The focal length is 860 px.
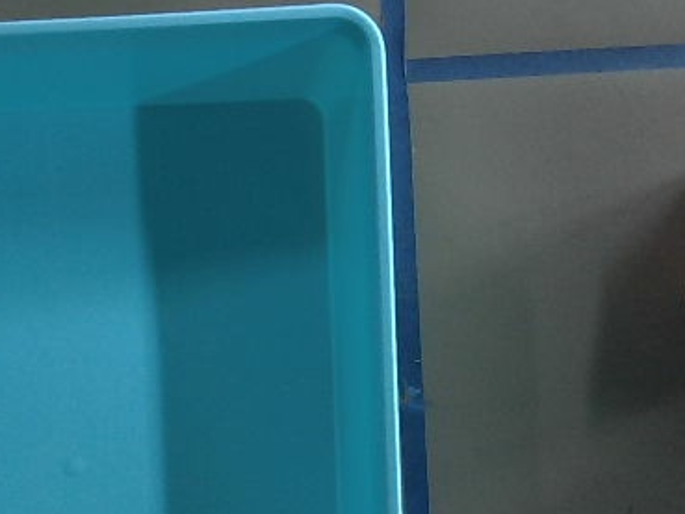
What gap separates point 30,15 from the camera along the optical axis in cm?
35.5

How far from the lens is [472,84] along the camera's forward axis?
1.224 feet

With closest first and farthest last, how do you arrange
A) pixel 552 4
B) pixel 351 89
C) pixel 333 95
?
pixel 351 89, pixel 333 95, pixel 552 4

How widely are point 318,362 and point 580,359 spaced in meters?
0.11

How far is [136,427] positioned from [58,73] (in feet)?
0.49

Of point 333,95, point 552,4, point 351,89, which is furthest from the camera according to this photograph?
point 552,4

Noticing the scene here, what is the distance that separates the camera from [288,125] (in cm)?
36.4

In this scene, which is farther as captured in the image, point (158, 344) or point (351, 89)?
point (158, 344)

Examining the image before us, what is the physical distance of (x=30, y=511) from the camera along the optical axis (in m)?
0.36

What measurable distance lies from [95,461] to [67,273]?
0.266ft

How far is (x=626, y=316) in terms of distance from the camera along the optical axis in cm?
38.0

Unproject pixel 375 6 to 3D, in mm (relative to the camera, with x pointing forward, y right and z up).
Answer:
(369, 14, 106)

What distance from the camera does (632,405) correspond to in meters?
0.38

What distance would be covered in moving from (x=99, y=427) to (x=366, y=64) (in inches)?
7.57

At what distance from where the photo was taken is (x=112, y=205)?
1.174 ft

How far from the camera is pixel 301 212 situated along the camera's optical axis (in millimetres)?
366

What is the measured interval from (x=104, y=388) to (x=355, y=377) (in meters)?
0.11

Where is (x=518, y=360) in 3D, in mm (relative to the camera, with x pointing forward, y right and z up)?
(376, 74, -44)

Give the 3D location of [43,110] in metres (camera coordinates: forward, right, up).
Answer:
(0.354, -0.126, 0.062)

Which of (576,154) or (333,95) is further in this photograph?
(576,154)

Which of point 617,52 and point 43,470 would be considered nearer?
point 43,470

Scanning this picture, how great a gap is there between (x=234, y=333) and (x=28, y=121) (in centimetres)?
12.5

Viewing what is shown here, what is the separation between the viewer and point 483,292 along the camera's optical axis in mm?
375
